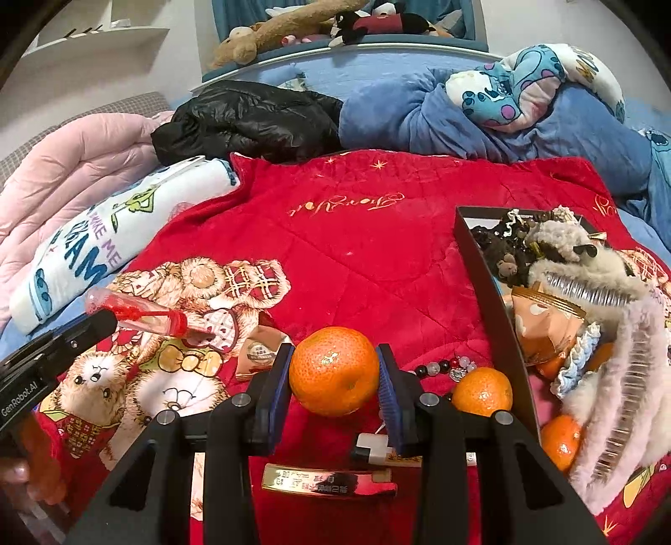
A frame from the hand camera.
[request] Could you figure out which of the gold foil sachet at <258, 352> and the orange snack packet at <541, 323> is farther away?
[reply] gold foil sachet
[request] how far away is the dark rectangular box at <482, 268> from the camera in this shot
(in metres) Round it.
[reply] 0.20
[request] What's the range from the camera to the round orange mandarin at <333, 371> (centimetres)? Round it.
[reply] 10
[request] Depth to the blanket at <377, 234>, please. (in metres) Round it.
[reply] 0.32
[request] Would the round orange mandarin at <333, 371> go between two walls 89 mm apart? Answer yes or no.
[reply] Yes
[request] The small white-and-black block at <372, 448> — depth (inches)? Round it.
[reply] 5
